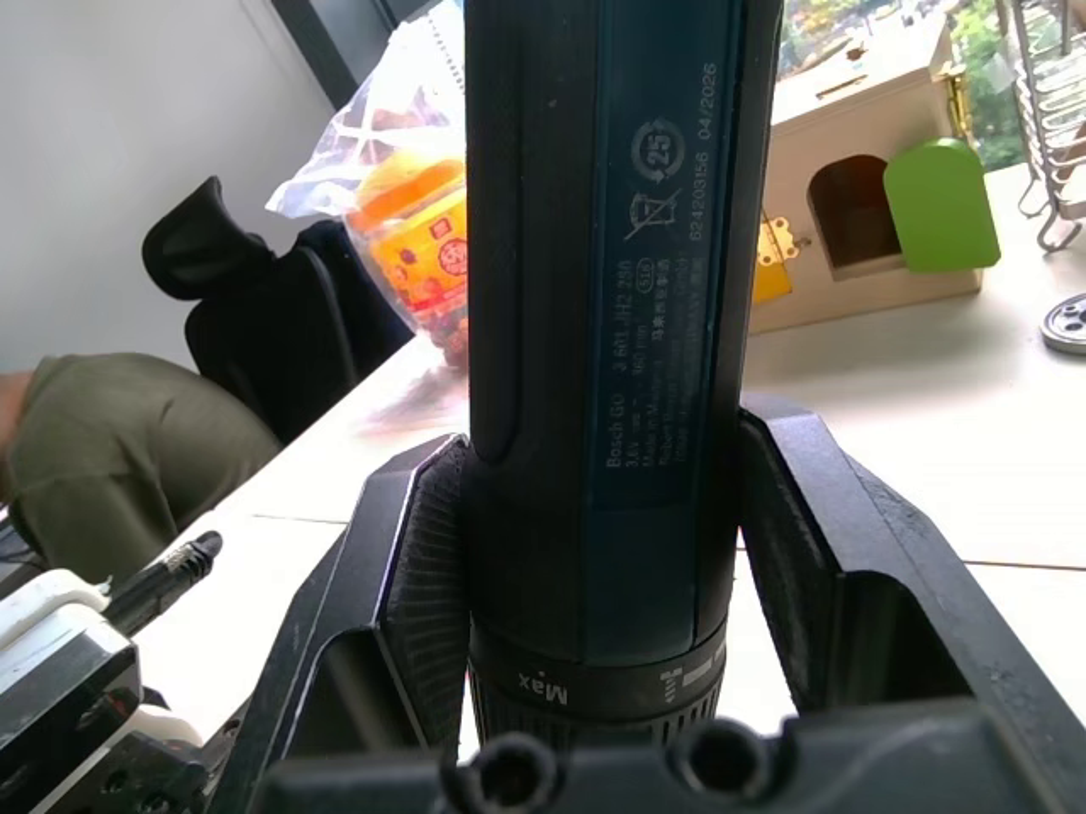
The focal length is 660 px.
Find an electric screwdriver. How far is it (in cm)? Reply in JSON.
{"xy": [620, 111], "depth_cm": 6.3}
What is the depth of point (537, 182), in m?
0.07
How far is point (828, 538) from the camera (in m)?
0.06
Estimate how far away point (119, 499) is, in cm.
74.5
